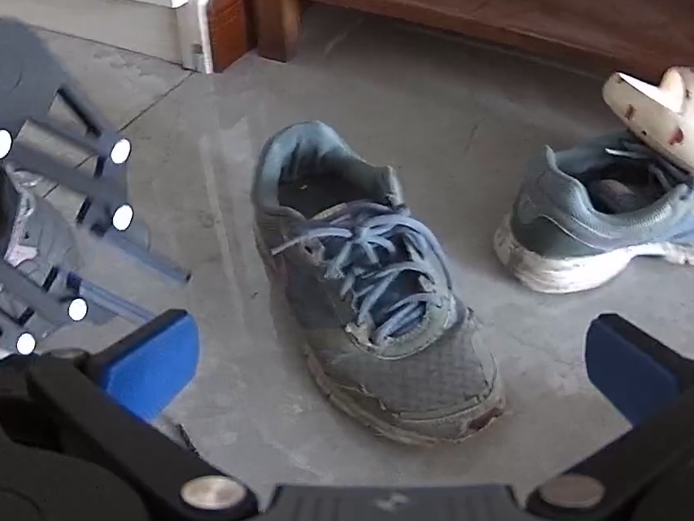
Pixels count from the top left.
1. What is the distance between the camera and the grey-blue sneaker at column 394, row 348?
33.7 cm, roughly.
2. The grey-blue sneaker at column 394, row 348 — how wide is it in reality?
Best guess: 10.2 cm.
